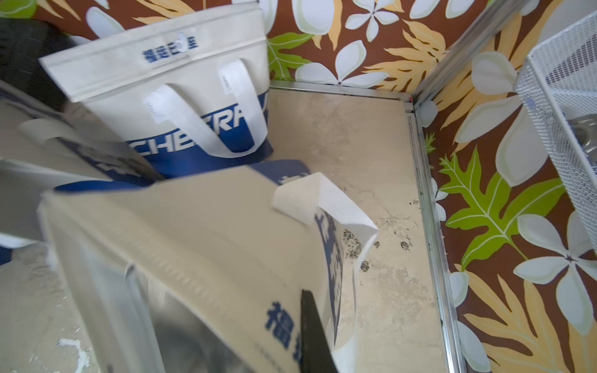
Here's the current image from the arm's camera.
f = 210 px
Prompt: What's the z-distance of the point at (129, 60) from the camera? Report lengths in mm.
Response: Approximately 192 millimeters

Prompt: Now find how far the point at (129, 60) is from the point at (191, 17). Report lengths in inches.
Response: Approximately 2.7 inches

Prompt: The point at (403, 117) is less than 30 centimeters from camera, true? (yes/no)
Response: No

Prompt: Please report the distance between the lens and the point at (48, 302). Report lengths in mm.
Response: Approximately 335 millimeters

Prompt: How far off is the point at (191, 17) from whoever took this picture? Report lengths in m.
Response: Approximately 0.202 meters

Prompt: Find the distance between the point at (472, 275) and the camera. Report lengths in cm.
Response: Approximately 41.4 centimeters

